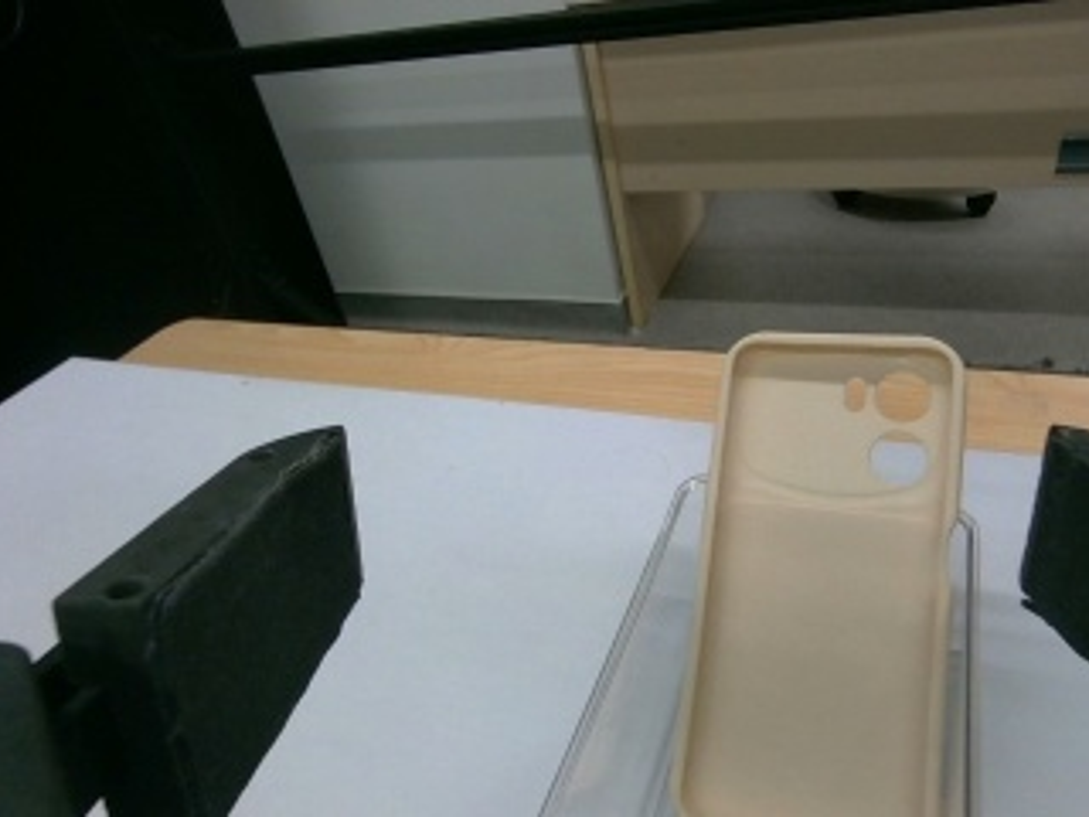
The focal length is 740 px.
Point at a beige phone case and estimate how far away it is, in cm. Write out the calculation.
Position in the image: (808, 726)
Endpoints: (703, 570), (948, 585)
Size in pixels = sqrt((948 - 703)^2 + (585 - 570)^2) = 245 px
Physical size: about 7.7 cm
Distance = focal length * physical size / size in pixels = 740 * 7.7 / 245 = 23.3 cm
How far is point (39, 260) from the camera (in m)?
1.27
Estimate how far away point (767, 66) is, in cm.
125.8
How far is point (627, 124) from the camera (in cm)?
141.4
